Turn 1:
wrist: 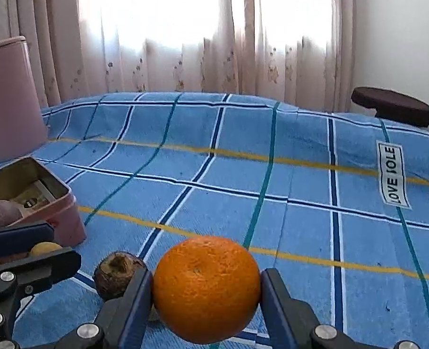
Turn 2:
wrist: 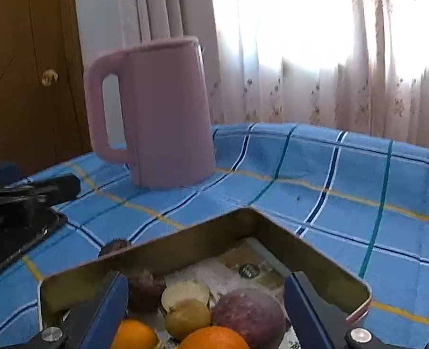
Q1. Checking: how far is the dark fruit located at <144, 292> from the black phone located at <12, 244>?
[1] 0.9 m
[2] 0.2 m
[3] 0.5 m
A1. 2

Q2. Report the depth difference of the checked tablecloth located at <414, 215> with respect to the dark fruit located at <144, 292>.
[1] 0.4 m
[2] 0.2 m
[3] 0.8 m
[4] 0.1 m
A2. 4

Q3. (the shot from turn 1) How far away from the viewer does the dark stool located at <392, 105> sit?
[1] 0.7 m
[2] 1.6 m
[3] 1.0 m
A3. 2

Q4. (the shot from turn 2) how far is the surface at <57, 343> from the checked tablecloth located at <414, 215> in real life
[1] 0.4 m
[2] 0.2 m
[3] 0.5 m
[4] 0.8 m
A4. 1

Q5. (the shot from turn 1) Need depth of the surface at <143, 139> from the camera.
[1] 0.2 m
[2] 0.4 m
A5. 2

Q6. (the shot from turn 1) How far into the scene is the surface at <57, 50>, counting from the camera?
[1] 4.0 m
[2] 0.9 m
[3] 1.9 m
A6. 2

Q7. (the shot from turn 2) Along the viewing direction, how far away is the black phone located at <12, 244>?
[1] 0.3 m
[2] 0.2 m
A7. 1

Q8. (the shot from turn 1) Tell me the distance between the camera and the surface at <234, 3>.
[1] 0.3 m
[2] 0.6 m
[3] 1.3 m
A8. 3

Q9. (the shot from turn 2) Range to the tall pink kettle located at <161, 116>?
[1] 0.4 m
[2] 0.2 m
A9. 1

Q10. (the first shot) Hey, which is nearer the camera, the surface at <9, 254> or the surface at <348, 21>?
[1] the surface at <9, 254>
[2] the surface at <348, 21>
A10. 1

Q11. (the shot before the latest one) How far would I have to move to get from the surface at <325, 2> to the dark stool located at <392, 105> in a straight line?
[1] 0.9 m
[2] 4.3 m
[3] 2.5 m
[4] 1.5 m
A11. 1

